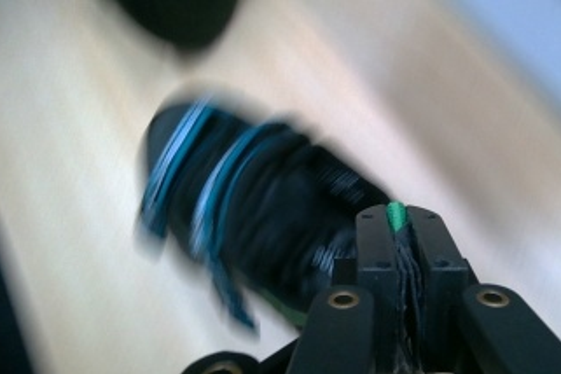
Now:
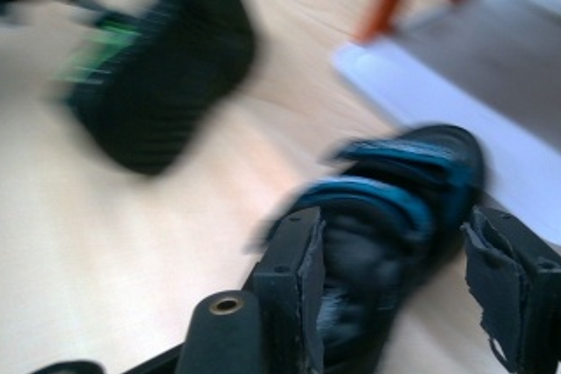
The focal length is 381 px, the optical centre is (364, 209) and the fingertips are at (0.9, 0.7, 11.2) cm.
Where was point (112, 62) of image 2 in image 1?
out of view
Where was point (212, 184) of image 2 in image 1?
[254, 65]
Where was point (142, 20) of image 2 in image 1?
out of view
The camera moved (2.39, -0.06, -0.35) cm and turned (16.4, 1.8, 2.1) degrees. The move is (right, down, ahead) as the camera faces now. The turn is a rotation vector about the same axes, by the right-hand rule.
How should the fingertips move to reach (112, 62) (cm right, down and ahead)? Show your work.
Same point in image 1: out of view, so can't triangulate
Depth ≈ 22.0 cm
Right of the camera ≈ -14.7 cm
Down from the camera ≈ -8.6 cm
From the fingertips = (right, down, depth) - fingertips = (-14.7, -8.6, 22.0) - (0.9, 0.7, 11.2) = (-15.6, -9.3, 10.8) cm
Is that point where the fingertips would close? no
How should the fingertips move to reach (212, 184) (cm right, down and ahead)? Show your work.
Same point in image 1: (254, 65)
Lens distortion: small
Corrected for the turn = (254, 65) rotated by (-16.4, -1.8, -2.1) degrees = (245, 184)
Shift in x = 245 - 212 = 33 px
Pixels from centre = 245 - 364 = -119 px
Depth = (focal length × move right - pixels from centre × move ahead) / shift = (381 × 2.39 - (-119) × (-0.35)) / 33 = (910.59 - 41.65) / 33 = 868.94 / 33 = 26.3 cm
Right of the camera = (x - centre x) × depth / focal length = (212 - 364) × 26.3 / 381 = -10.5 cm
Down from the camera = (y - centre y) × depth / focal length = (184 - 209) × 26.3 / 381 = -1.7 cm
From the fingertips = (right, down, depth) - fingertips = (-10.5, -1.7, 26.3) - (0.9, 0.7, 11.2) = (-11.4, -2.4, 15.1) cm
Is that point where the fingertips would close? no
